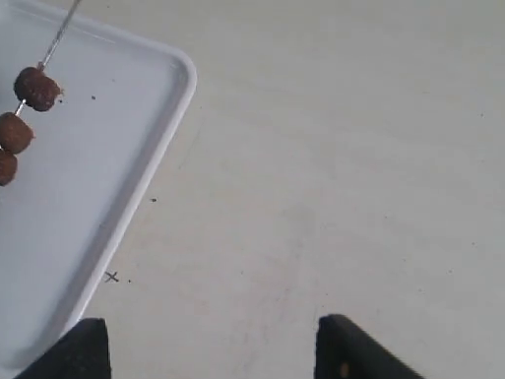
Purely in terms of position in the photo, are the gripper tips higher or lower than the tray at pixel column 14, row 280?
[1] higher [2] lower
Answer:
[2]
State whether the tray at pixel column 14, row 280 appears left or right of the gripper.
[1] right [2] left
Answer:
[2]
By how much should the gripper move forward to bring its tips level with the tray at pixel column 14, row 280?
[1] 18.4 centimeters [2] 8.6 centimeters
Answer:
[1]
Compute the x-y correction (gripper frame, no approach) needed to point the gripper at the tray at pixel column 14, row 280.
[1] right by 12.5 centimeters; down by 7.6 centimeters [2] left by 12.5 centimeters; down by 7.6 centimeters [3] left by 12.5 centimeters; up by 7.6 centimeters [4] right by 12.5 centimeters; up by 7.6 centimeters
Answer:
[2]
